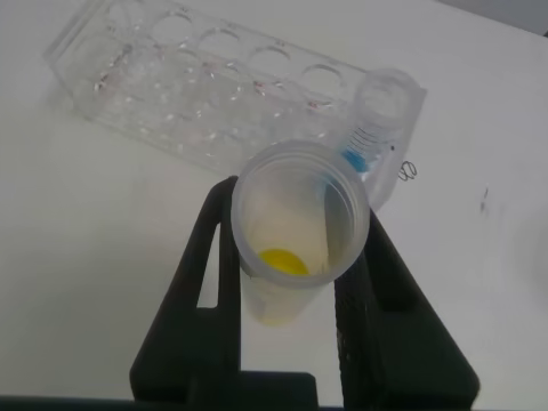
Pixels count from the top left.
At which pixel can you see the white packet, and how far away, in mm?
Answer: No white packet in this image.
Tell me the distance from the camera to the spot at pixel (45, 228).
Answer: About 265 mm.
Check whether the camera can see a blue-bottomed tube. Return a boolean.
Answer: True
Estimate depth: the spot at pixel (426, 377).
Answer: About 66 mm.
